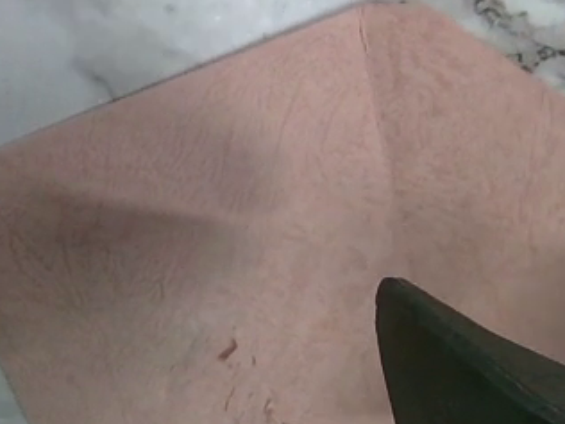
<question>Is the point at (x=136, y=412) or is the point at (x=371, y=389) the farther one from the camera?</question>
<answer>the point at (x=371, y=389)</answer>
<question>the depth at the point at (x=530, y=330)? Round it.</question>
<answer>24cm</answer>
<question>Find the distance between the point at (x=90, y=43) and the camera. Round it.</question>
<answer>14cm</answer>
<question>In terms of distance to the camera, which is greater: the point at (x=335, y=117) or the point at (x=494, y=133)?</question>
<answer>the point at (x=494, y=133)</answer>
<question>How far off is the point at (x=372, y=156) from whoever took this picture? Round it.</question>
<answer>19cm</answer>
